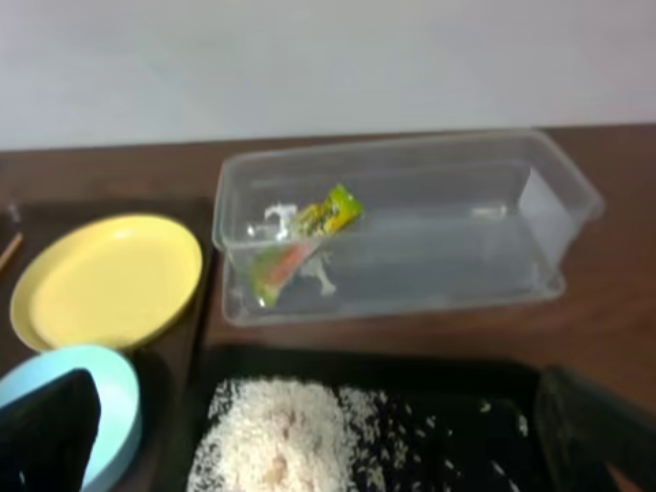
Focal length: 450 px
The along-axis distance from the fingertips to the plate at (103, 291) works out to 12 inches.
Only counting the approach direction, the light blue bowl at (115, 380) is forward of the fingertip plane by 8 inches.
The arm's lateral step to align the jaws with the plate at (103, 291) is 8 inches to the left.
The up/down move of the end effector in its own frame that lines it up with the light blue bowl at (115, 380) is 7 inches down.
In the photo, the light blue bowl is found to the left of the gripper.
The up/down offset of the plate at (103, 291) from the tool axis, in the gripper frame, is 6 inches down.
